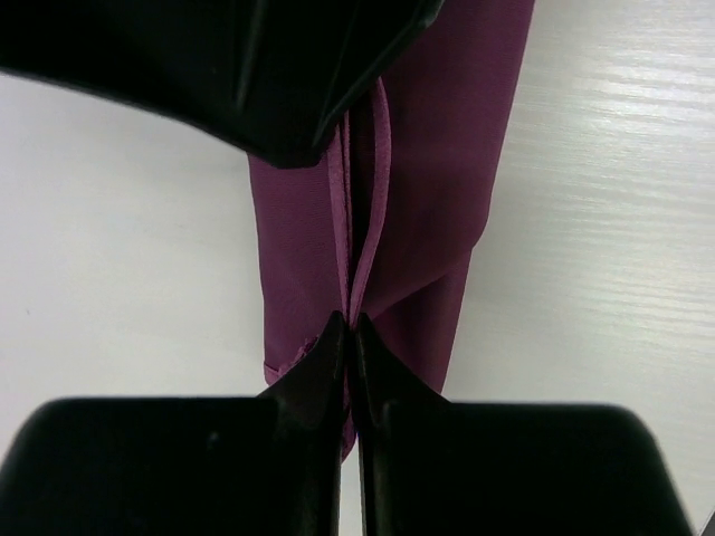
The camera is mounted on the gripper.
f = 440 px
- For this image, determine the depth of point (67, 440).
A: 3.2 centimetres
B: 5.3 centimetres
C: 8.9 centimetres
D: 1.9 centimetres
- A
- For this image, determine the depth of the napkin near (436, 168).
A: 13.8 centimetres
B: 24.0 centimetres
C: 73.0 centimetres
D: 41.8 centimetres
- A
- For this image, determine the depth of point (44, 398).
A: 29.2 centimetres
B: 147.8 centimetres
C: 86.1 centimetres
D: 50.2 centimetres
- A
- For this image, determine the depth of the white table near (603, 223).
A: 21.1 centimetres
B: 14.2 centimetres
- B
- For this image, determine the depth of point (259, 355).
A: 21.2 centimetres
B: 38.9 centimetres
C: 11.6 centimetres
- A
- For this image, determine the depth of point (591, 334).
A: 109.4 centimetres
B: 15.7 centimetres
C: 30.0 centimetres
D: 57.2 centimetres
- B
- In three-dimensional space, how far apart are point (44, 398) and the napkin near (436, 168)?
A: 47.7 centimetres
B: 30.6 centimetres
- B
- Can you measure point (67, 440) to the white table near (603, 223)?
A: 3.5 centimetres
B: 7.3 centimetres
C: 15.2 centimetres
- C
